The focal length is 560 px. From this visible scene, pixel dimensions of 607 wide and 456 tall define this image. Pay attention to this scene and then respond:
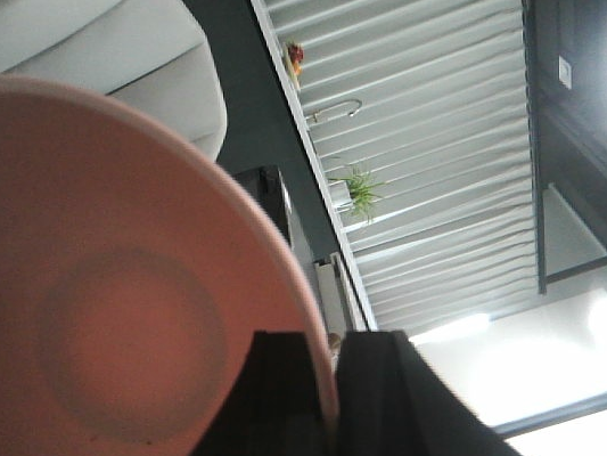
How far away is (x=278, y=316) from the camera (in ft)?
0.481

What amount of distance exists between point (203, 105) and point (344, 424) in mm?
1017

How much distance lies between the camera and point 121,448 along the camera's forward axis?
172 mm

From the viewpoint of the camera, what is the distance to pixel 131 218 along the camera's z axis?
0.521ft

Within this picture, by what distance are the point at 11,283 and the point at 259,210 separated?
0.098 meters

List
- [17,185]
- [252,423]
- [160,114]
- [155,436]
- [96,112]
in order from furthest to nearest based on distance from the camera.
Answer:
[160,114] → [155,436] → [17,185] → [96,112] → [252,423]

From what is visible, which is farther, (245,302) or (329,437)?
(245,302)

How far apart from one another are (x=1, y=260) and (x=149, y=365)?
0.171ft

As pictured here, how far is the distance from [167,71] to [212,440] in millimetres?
1010

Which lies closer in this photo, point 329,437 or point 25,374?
point 329,437

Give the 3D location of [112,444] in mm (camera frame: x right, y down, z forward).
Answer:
(-58, 65, 173)

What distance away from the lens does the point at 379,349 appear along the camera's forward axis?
0.109m

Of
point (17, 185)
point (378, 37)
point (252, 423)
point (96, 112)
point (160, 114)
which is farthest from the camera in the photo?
point (378, 37)

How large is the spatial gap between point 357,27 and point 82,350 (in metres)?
3.447

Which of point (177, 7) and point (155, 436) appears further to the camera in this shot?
point (177, 7)

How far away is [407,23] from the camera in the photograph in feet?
11.294

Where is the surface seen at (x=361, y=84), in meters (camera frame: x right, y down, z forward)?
(0.375, -0.921, 3.600)

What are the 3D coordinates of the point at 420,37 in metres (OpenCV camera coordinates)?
(0.739, -1.201, 3.514)

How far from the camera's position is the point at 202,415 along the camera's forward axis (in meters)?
0.167

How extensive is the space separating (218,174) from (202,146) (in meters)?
0.986

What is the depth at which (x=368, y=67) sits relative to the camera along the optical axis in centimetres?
353.4

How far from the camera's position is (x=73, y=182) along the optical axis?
0.491 ft

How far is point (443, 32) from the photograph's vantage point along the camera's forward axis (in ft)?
11.589
